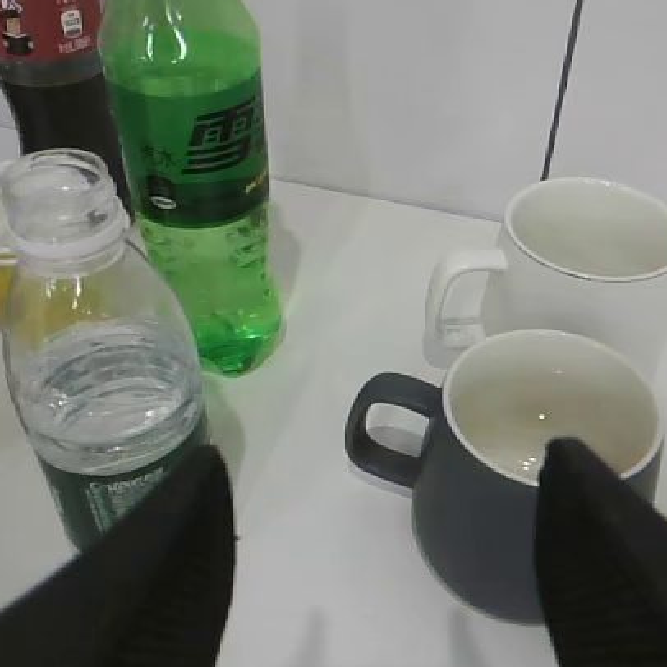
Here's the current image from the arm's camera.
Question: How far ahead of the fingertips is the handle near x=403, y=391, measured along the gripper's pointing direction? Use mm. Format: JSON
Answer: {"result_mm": 165}

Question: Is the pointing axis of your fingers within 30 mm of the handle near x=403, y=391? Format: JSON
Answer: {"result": false}

